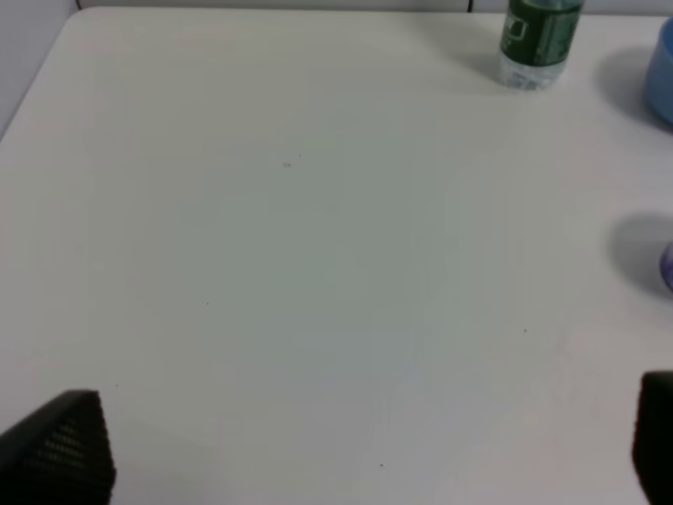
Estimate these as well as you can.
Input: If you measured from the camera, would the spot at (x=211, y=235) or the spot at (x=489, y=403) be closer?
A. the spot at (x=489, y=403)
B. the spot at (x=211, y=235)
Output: A
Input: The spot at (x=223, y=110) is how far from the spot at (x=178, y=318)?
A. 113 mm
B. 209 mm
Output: B
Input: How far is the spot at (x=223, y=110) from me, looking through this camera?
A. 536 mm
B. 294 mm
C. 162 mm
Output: A
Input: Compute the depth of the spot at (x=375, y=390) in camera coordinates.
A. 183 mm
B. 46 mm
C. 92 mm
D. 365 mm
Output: D
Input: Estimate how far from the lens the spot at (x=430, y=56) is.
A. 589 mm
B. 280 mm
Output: A
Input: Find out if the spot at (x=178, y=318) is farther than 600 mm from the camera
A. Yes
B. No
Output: B
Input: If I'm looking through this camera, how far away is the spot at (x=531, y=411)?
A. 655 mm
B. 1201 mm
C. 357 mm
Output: C
